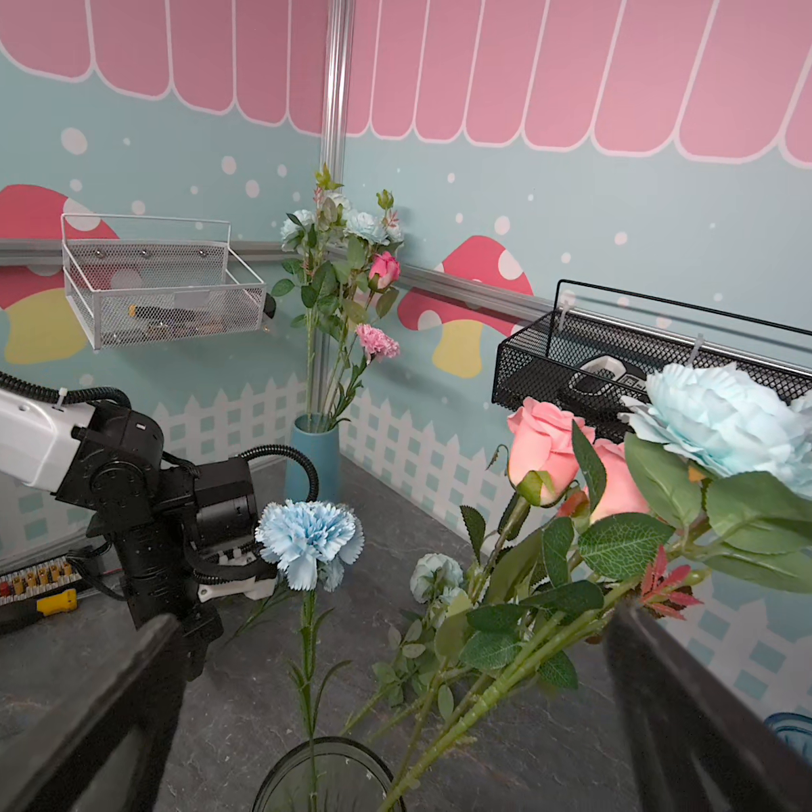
Q1. To open up the sideways distance to the blue carnation at pixel column 306, row 541, should the arm shift left or right as seen by the wrist camera?
A1. right

Q2. If I tell a helper to swap the blue carnation at pixel column 306, row 541 with the large blue peony at pixel column 725, row 421, in which direction would they carry the large blue peony at pixel column 725, row 421 across the image, left or right?
A2. left

Q3. A time-of-flight sensor at the camera times light round trips. Which gives the shorter round trip: the large blue peony at pixel column 725, row 421 or the blue carnation at pixel column 306, row 541?
A3. the large blue peony

Q4. Would it be a mistake to say the blue carnation at pixel column 306, row 541 is farther from the camera than the large blue peony at pixel column 725, row 421?
A4. no

